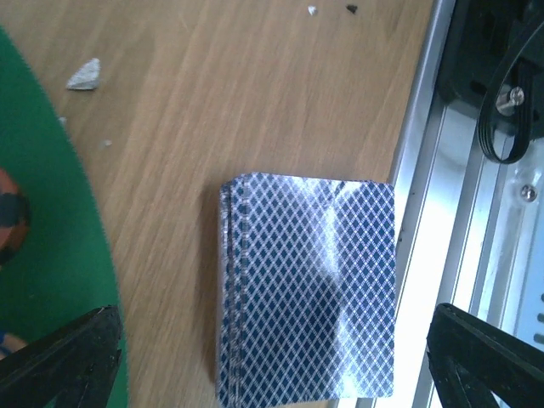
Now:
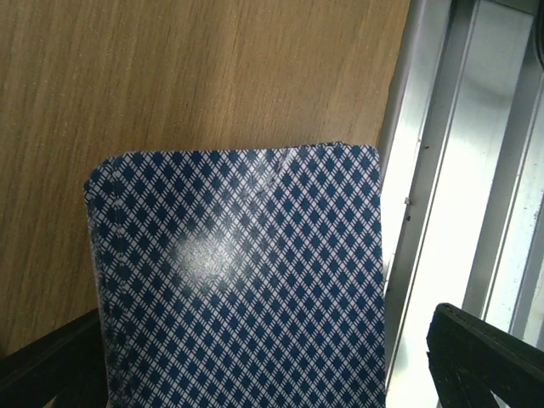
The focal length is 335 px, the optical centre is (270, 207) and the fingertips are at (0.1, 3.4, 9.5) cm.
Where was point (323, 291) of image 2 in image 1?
[363, 282]
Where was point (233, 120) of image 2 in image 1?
[298, 161]
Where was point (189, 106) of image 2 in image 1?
[272, 149]
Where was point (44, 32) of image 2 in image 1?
[189, 94]
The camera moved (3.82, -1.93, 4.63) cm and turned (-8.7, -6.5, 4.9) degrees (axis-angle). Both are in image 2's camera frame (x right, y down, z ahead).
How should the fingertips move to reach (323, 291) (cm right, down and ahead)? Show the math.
In image 1: (363, 282)
Lens distortion: small
With the camera's turn undone = (363, 282) rotated by (8.7, 6.5, -4.9) degrees = (407, 222)
Shift in x = 407 - 323 = 84 px
Pixels from centre = 407 - 270 = 137 px
Depth = (focal length * move right - pixels from centre * move ahead) / shift = (335 * 3.82 - 137 * 4.63) / 84 = (1279.7 - 634.31) / 84 = 645.39 / 84 = 7.7 cm
Right of the camera = (x - centre x) * depth / focal length = (323 - 270) * 7.7 / 335 = 1.2 cm
Down from the camera = (y - centre y) * depth / focal length = (291 - 207) * 7.7 / 335 = 1.9 cm
From the fingertips = (right, down, depth) - fingertips = (1.2, 1.9, 7.7) - (0.1, 3.4, 9.5) = (1.1, -1.5, -1.8) cm
Would the fingertips close on that exact spot? no
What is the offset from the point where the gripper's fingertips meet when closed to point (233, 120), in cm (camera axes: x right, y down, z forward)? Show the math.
In image 1: (298, 161)
Lens distortion: small
With the camera's turn undone = (298, 161) rotated by (8.7, 6.5, -4.9) degrees = (332, 102)
Shift in x = 332 - 233 = 99 px
Pixels from centre = 332 - 270 = 62 px
Depth = (focal length * move right - pixels from centre * move ahead) / shift = (335 * 3.82 - 62 * 4.63) / 99 = (1279.7 - 287.06) / 99 = 992.64 / 99 = 10.0 cm
Right of the camera = (x - centre x) * depth / focal length = (233 - 270) * 10.0 / 335 = -1.1 cm
Down from the camera = (y - centre y) * depth / focal length = (120 - 207) * 10.0 / 335 = -2.6 cm
From the fingertips = (right, down, depth) - fingertips = (-1.1, -2.6, 10.0) - (0.1, 3.4, 9.5) = (-1.2, -6.0, 0.5) cm
Would the fingertips close on that exact spot? no
